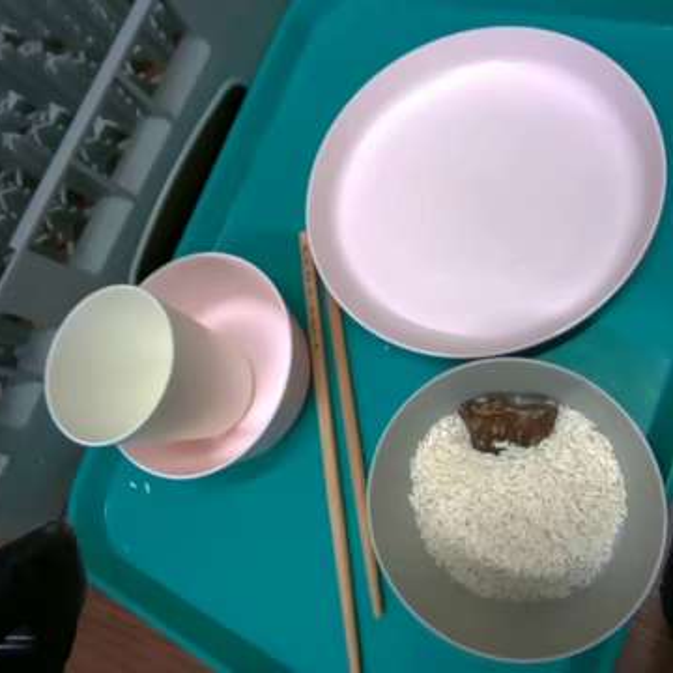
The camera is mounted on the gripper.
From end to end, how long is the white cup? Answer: About 3.8 inches.
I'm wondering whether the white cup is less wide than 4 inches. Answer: Yes.
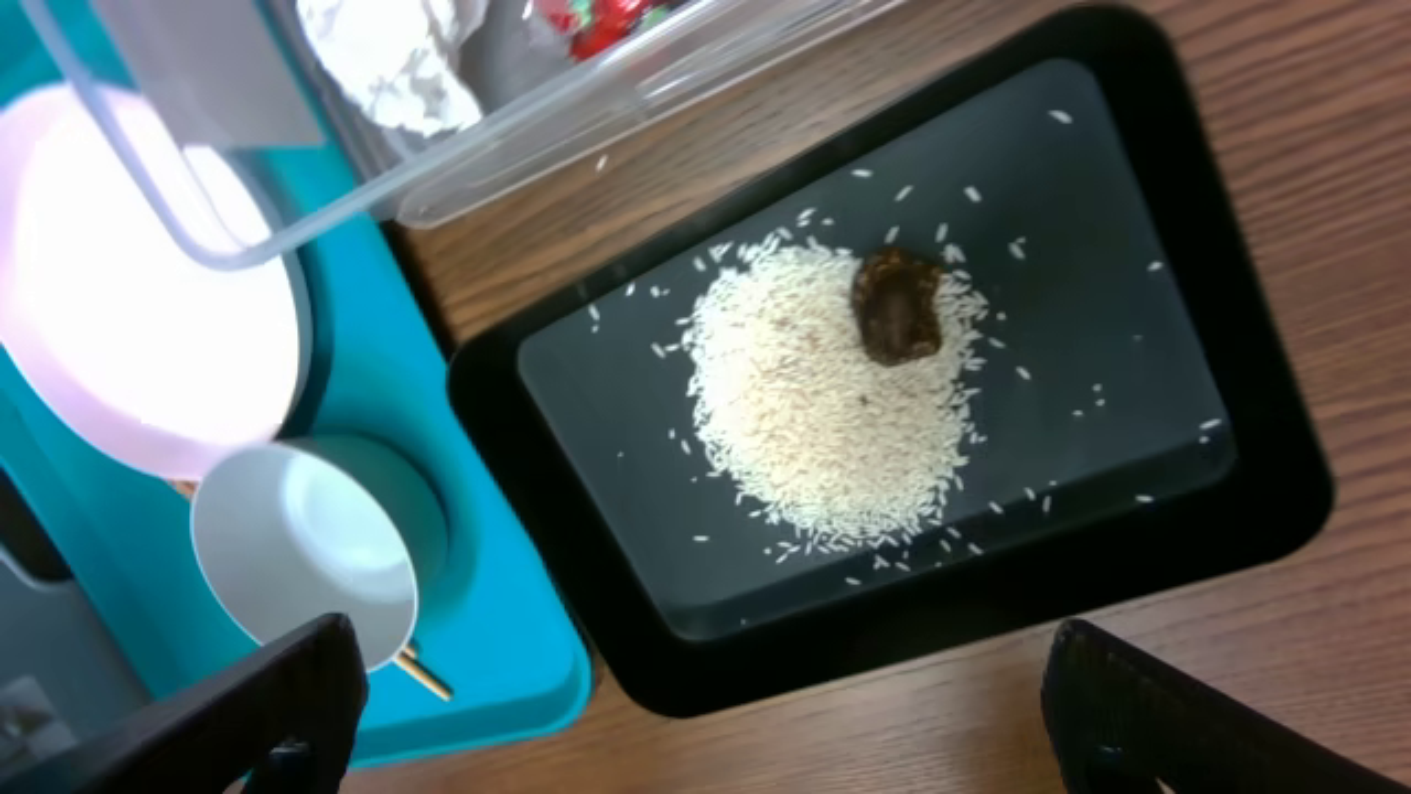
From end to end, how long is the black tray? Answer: About 10.6 inches.
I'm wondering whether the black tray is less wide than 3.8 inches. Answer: No.
